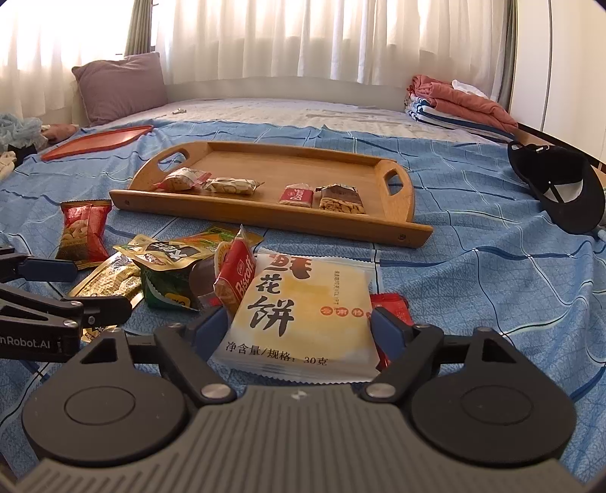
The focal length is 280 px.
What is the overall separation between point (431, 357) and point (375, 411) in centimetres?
3.1

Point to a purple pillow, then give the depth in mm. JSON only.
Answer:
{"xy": [117, 85], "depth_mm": 1108}

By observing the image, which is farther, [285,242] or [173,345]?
[285,242]

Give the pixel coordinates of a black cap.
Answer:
(561,186)

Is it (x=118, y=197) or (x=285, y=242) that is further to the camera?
(x=118, y=197)

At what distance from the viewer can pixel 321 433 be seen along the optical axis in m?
0.04

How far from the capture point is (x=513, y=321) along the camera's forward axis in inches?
7.06

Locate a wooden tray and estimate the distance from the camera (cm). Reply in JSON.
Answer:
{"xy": [265, 220], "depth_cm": 27.9}

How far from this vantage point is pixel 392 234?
264mm

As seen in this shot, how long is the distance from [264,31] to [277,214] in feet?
5.18

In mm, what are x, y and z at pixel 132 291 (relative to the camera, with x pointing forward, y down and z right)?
(186, 37, -126)

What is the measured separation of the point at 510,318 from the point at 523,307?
0.090 feet

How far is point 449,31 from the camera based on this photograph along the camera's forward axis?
44.52 inches

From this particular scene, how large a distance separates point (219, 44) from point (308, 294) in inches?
70.21

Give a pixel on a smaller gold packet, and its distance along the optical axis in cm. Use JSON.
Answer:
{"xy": [171, 250], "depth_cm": 19.6}

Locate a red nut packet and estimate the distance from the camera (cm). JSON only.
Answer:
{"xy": [81, 235], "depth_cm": 20.1}

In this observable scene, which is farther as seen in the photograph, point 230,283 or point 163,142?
point 163,142

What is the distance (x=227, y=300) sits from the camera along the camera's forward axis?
0.15 m

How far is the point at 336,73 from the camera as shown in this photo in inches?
54.21

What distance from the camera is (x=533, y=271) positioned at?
237mm

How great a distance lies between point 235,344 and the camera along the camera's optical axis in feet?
0.40

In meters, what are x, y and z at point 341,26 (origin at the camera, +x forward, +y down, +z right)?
(1.216, -1.186, 0.231)

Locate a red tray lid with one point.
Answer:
[99, 142]
